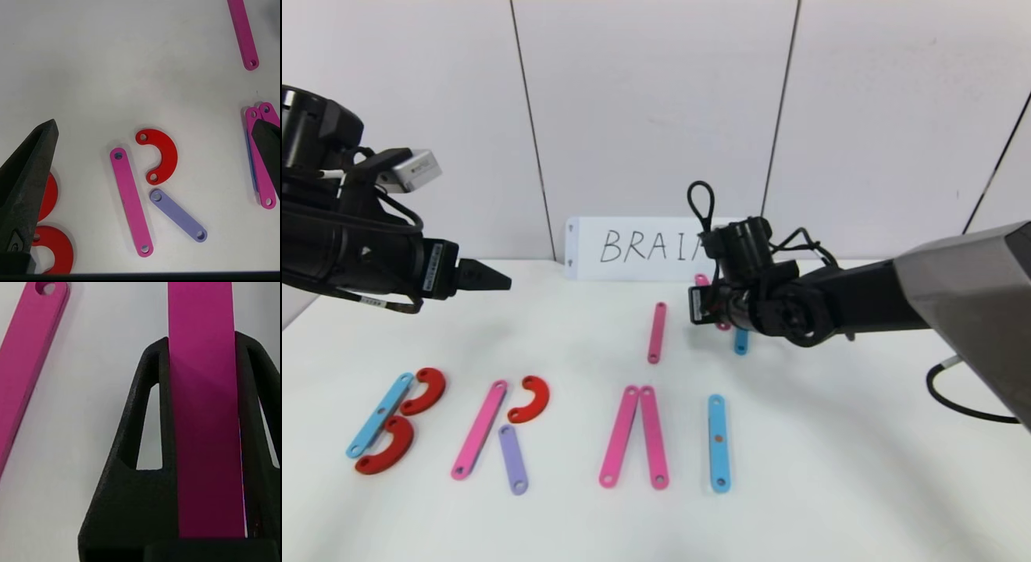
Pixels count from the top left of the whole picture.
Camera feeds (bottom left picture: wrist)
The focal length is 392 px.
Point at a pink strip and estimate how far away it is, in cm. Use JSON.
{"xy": [201, 325], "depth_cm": 12.0}
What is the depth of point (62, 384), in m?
0.17
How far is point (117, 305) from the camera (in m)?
0.17
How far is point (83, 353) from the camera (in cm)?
17.2
